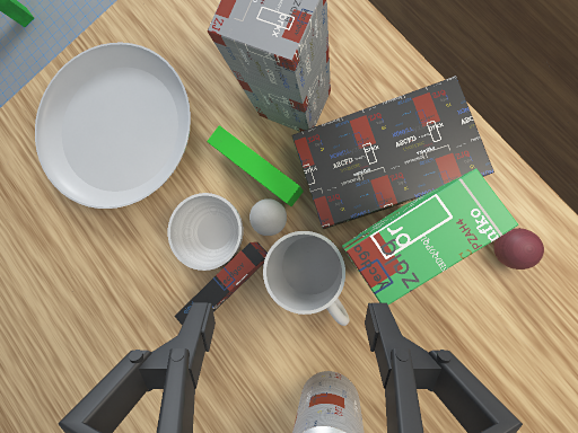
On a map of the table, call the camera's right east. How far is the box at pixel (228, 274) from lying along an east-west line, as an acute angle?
44°

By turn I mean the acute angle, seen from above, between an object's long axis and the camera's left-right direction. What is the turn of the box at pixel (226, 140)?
38°

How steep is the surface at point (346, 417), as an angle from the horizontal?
90°

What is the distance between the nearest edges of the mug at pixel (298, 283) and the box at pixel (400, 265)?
5 millimeters

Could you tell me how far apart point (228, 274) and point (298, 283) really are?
82 millimeters

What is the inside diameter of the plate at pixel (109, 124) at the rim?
209 millimeters

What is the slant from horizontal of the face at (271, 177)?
0°

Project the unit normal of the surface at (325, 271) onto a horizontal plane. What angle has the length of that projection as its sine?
0°

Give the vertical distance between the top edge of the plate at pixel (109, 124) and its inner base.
17 millimeters

